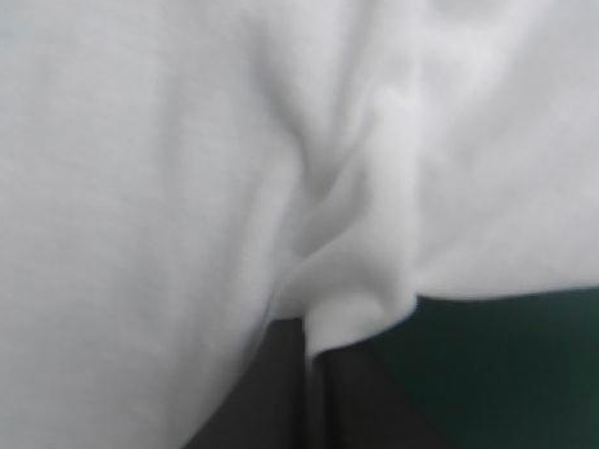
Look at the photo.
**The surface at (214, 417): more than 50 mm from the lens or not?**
Yep.

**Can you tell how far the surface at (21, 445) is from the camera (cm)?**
12.5 cm.

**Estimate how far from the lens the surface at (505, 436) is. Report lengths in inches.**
4.4 in.

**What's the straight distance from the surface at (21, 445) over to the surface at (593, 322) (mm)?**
107 mm.

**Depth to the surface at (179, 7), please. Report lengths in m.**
0.107 m.

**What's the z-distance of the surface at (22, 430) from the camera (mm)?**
124 mm.

